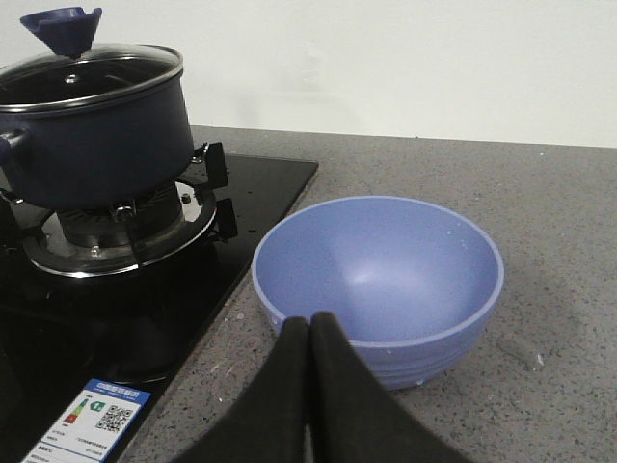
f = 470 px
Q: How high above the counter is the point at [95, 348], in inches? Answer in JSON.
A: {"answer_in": 0.0}
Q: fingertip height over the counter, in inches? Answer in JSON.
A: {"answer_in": 6.2}
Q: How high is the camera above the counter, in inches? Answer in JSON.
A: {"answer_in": 9.7}
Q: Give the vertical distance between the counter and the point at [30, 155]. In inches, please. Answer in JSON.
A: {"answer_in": 4.5}
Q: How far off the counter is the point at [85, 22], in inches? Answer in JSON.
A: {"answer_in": 7.5}
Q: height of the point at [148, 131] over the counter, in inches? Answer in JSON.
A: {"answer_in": 4.6}
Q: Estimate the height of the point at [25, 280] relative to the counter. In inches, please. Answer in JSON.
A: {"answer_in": 0.0}
